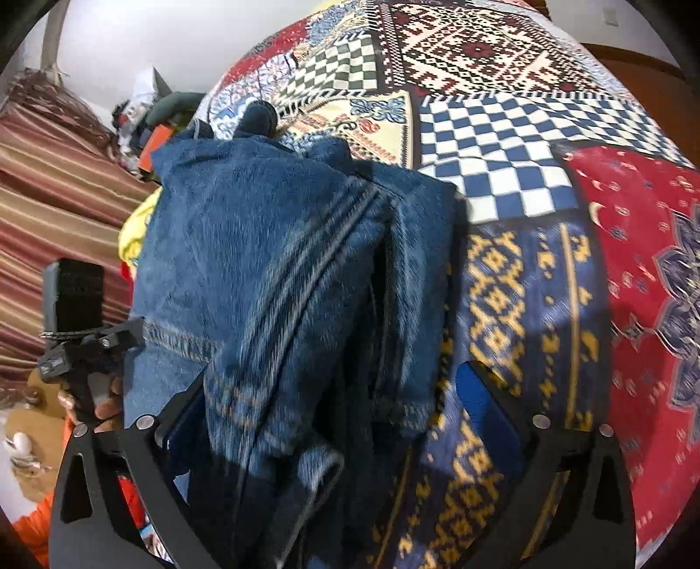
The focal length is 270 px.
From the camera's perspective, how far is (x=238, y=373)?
0.070 metres

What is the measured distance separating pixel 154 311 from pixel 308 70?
298mm

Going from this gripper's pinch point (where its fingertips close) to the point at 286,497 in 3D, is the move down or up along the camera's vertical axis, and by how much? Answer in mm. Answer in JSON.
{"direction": "down", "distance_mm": 35}

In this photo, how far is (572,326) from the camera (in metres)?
0.077

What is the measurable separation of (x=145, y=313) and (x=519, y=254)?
0.682ft

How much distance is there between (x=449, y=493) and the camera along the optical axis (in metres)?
0.089

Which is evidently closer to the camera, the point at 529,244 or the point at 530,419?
the point at 530,419

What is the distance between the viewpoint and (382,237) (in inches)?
3.83

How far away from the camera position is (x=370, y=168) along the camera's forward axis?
4.80 inches

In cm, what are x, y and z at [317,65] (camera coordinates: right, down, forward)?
(-2.8, -25.7, 22.9)

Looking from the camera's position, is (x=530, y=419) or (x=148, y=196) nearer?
(x=530, y=419)

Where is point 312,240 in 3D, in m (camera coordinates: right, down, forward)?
(-0.009, -0.016, 0.084)

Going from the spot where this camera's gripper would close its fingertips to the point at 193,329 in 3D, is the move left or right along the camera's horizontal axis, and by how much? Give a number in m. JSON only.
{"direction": "left", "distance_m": 0.067}

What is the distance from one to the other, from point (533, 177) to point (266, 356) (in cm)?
14.0

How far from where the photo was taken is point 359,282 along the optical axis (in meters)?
0.088

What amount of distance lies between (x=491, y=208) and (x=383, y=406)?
10.3 cm

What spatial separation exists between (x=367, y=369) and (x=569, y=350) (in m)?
0.082

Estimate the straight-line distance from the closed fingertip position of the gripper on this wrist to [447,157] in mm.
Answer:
137

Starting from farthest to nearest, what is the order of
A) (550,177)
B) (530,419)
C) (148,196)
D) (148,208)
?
1. (148,196)
2. (148,208)
3. (550,177)
4. (530,419)

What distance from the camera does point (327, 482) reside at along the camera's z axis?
73 mm

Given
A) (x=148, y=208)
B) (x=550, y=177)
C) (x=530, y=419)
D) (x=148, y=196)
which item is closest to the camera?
(x=530, y=419)

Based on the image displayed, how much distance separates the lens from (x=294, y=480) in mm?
73

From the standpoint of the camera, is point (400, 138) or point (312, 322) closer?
point (312, 322)

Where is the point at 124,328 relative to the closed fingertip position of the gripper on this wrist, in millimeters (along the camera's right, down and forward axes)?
(-144, -11, 4)

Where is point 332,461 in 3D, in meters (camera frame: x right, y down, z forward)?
(-0.003, 0.054, 0.073)

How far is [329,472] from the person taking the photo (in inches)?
2.88
